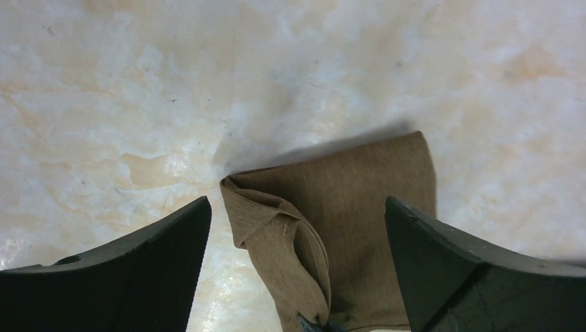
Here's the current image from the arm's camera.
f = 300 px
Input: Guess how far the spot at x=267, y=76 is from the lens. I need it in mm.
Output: I'd estimate 207 millimeters.
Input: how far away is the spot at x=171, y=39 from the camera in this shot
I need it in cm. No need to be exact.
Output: That's 19 centimeters.
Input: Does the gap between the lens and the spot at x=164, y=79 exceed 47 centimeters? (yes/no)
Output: No.
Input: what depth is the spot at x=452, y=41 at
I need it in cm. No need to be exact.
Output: Estimated at 22 centimeters.
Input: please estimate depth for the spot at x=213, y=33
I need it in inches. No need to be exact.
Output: That's 7 inches.
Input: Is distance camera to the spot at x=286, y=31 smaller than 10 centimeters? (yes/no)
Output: No.
